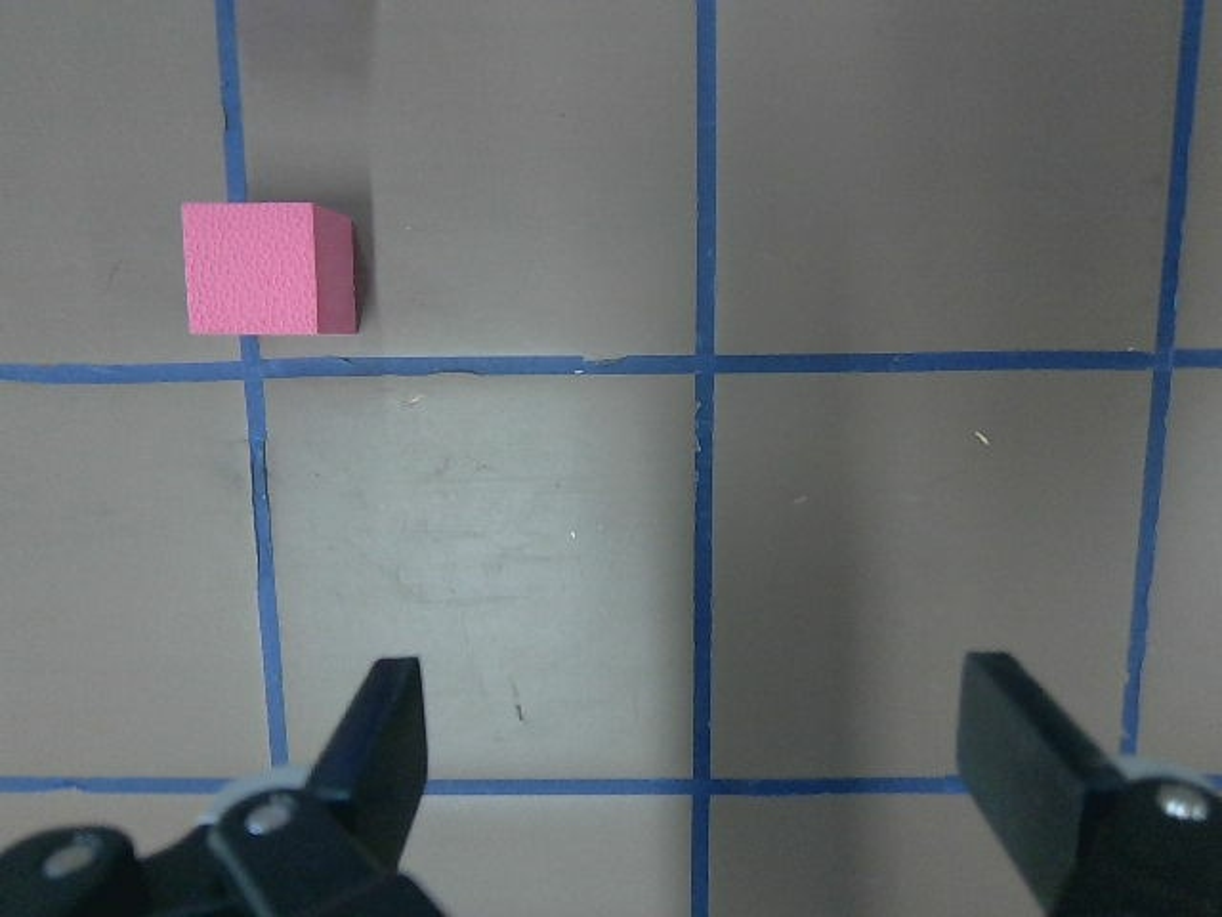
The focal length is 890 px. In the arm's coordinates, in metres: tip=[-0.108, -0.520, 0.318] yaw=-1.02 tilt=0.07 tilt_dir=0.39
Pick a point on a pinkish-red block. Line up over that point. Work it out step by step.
Pinkish-red block: pixel (270, 266)
Spot straight below the gripper: (655, 445)
Offset right in the image ≈ -0.176 m
Offset up in the image ≈ 0.092 m
Image right, in the arm's axes = (cos(yaw), sin(yaw)) = (cos(-1.02), sin(-1.02)) = (0.523, -0.852)
Image up, in the arm's axes = (-sin(yaw), cos(yaw)) = (0.852, 0.523)
Move = offset right · image right + offset up · image up = -0.176 · (0.523, -0.852) + 0.092 · (0.852, 0.523) = (-0.014, 0.198) m
Goal = tip + move = (-0.108, -0.520) + (-0.014, 0.198) = (-0.122, -0.322) m
Distance to move = √((-0.014)² + 0.198²) = 0.198 m
Already lined up (within 0.02 m)? 0.198 ≥ 0.02, so no
